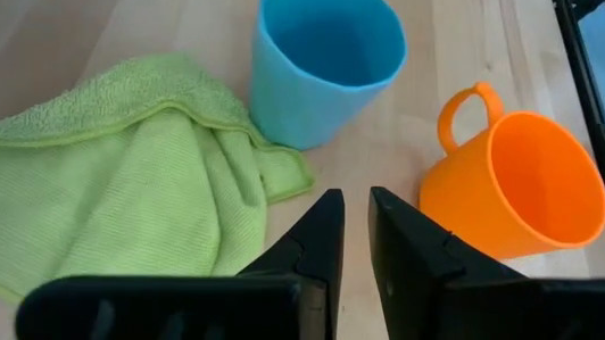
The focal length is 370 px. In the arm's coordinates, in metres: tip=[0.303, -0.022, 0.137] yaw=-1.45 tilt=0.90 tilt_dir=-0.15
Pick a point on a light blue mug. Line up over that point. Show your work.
Light blue mug: pixel (330, 46)
Where the gripper would land: (265, 277)
Offset right in the picture ≈ 0.024 m
Offset up in the picture ≈ 0.144 m
Picture right, in the arm's axes = (cos(yaw), sin(yaw)) = (cos(-1.45), sin(-1.45)) = (0.121, -0.993)
Picture up, in the arm's axes = (-sin(yaw), cos(yaw)) = (0.993, 0.121)
Move = offset right * picture right + offset up * picture up = 0.024 * (0.121, -0.993) + 0.144 * (0.993, 0.121) = (0.146, -0.006) m
New position = tip + move = (0.303, -0.022) + (0.146, -0.006) = (0.449, -0.028) m
Distance to move = sqrt(0.146^2 + (-0.006)^2) = 0.146 m
Already lined up (within 0.02 m)? 0.146 >= 0.02, so no
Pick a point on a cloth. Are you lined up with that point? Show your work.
Cloth: pixel (119, 182)
Where the gripper would land: (265, 277)
Offset right in the picture ≈ -0.090 m
Offset up in the picture ≈ 0.043 m
Picture right, in the arm's axes = (cos(yaw), sin(yaw)) = (cos(-1.45), sin(-1.45)) = (0.121, -0.993)
Picture up, in the arm's axes = (-sin(yaw), cos(yaw)) = (0.993, 0.121)
Move = offset right * picture right + offset up * picture up = -0.090 * (0.121, -0.993) + 0.043 * (0.993, 0.121) = (0.032, 0.095) m
New position = tip + move = (0.303, -0.022) + (0.032, 0.095) = (0.335, 0.073) m
Distance to move = sqrt(0.032^2 + 0.095^2) = 0.100 m
Lined up (within 0.02 m)? 0.100 >= 0.02, so no
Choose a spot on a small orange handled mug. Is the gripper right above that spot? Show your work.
Small orange handled mug: pixel (537, 192)
Where the gripper would land: (265, 277)
Offset right in the picture ≈ 0.180 m
Offset up in the picture ≈ 0.057 m
Picture right, in the arm's axes = (cos(yaw), sin(yaw)) = (cos(-1.45), sin(-1.45)) = (0.121, -0.993)
Picture up, in the arm's axes = (-sin(yaw), cos(yaw)) = (0.993, 0.121)
Move = offset right * picture right + offset up * picture up = 0.180 * (0.121, -0.993) + 0.057 * (0.993, 0.121) = (0.078, -0.172) m
New position = tip + move = (0.303, -0.022) + (0.078, -0.172) = (0.381, -0.194) m
Distance to move = sqrt(0.078^2 + (-0.172)^2) = 0.189 m
Lined up (within 0.02 m)? 0.189 >= 0.02, so no
